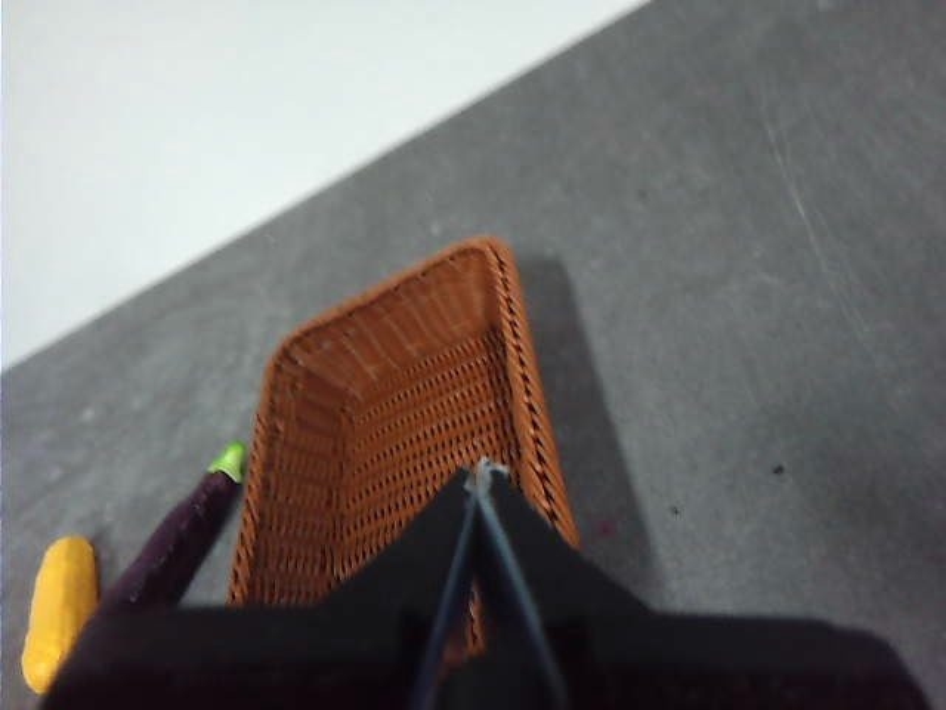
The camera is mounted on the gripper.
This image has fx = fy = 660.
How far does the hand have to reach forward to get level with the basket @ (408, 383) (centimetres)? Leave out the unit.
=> 31.5
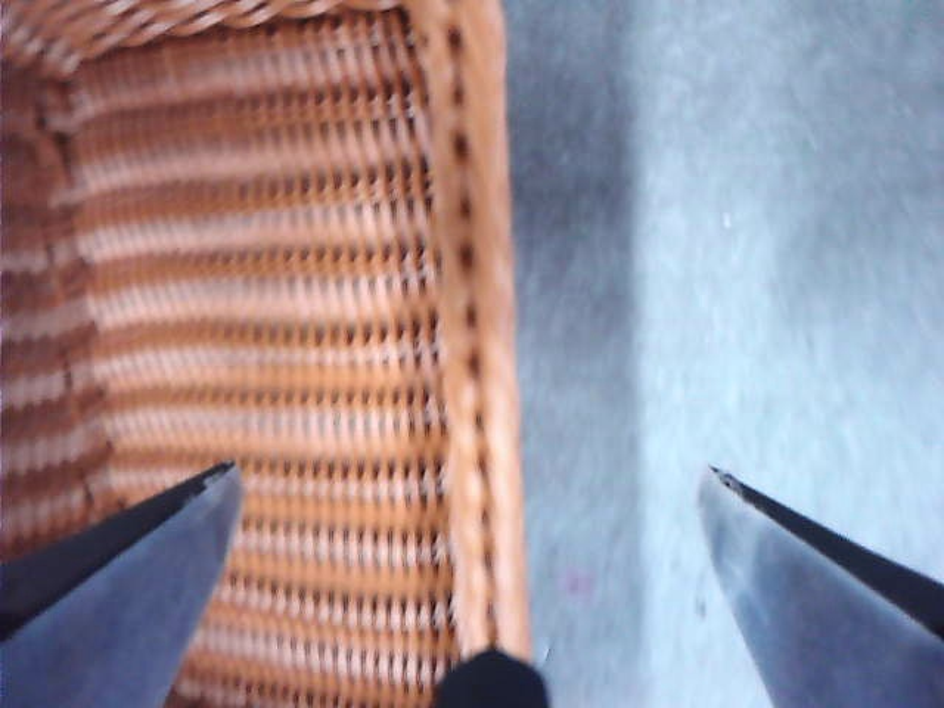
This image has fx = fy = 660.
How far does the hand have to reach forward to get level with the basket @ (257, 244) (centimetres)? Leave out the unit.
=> 8.5
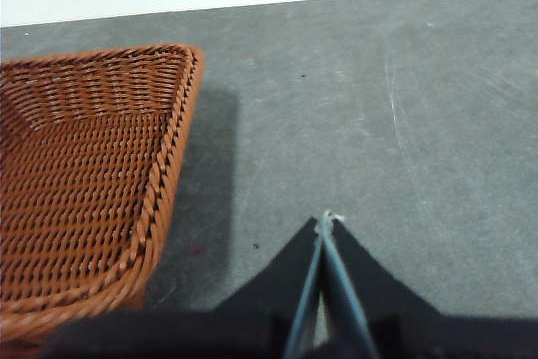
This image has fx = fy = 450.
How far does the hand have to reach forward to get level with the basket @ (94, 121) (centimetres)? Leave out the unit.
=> 27.0
